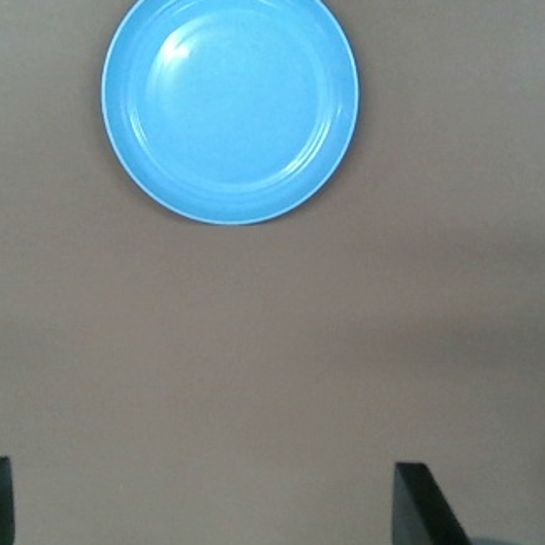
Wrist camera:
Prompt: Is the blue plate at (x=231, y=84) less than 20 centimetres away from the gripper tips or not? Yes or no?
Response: No

